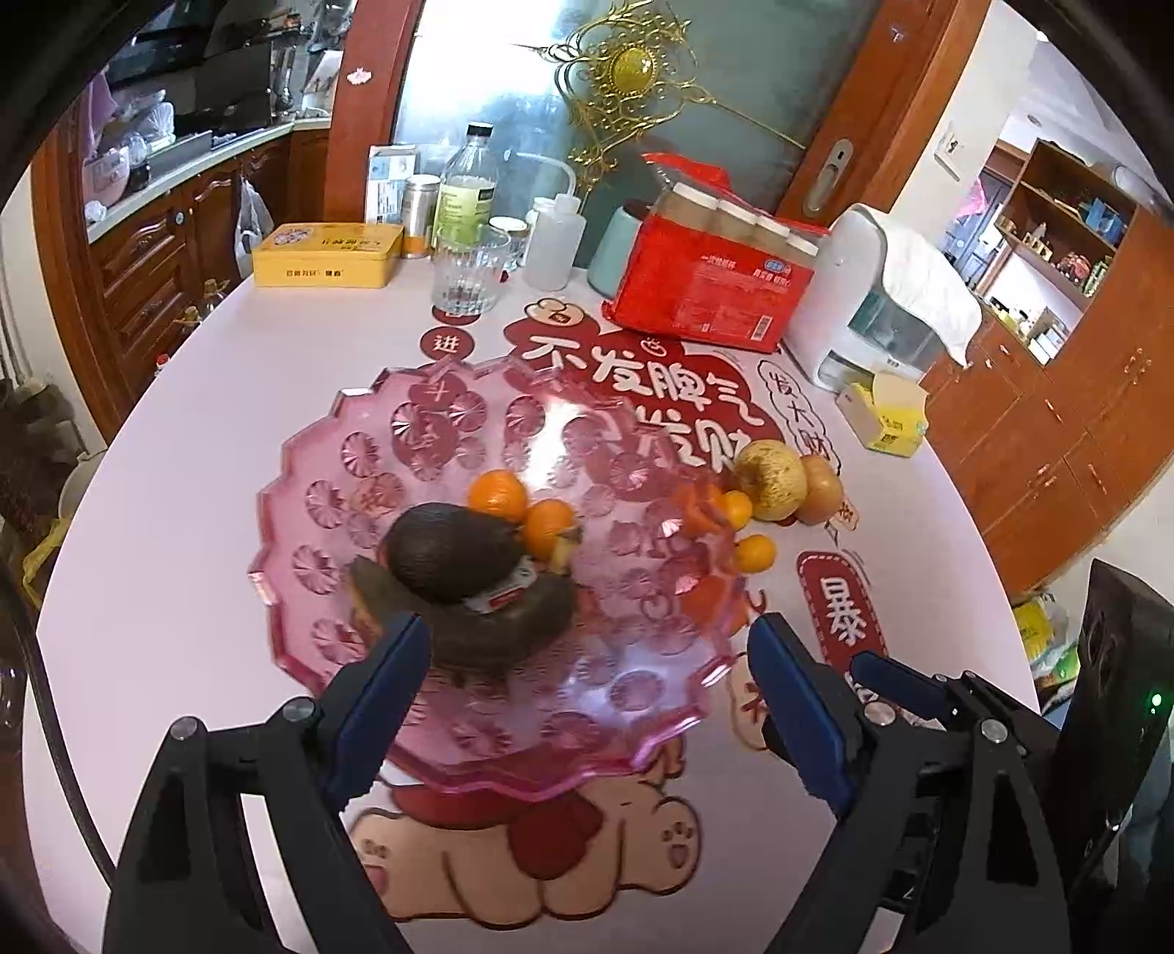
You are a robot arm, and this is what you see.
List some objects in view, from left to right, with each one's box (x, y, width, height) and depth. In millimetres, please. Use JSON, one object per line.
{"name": "pink glass bowl", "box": [250, 358, 494, 443], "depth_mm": 280}
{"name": "yellow cardboard box", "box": [252, 223, 151, 65], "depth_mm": 393}
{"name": "dark avocado", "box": [349, 557, 227, 122], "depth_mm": 221}
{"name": "dark avocado", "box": [383, 503, 142, 102], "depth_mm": 231}
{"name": "clear drinking glass", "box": [432, 225, 79, 91], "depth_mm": 437}
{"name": "green labeled bottle", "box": [434, 122, 64, 122], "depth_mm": 445}
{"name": "small orange fruit", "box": [467, 470, 61, 53], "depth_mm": 285}
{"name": "small orange fruit", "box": [522, 498, 53, 63], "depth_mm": 284}
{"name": "red plastic-wrapped bottle pack", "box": [609, 154, 218, 198], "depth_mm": 477}
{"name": "small orange fruit", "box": [722, 490, 32, 42], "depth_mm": 363}
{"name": "yellow pear", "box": [734, 440, 73, 81], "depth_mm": 361}
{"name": "small orange fruit", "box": [735, 534, 41, 40], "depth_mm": 346}
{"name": "white countertop appliance", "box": [784, 206, 196, 186], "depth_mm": 515}
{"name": "yellow cardboard box", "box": [836, 373, 92, 84], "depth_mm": 552}

